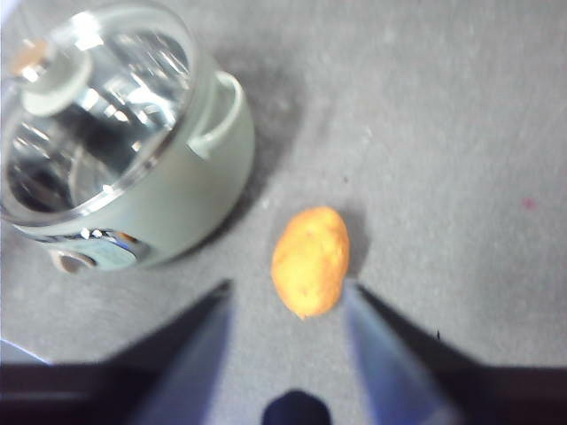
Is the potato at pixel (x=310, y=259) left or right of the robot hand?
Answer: right
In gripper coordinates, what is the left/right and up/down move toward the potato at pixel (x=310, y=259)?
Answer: 0.6 in to the right; 3.1 in down
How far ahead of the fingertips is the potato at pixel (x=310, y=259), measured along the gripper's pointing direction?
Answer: about 6.6 in
